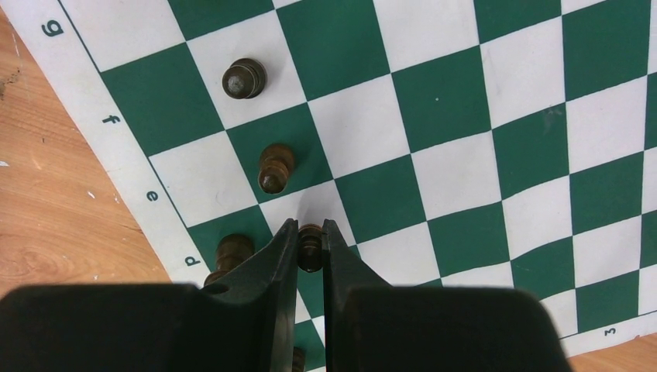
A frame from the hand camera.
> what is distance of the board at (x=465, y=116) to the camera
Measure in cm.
Close to 15.0 centimetres.
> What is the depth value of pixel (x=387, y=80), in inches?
Looks like 5.6 inches.
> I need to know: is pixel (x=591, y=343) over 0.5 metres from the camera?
No
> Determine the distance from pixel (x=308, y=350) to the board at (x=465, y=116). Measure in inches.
I'd say 6.0 inches.
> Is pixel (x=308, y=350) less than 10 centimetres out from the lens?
No
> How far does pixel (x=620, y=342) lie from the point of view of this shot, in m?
It's roughly 0.212 metres from the lens.
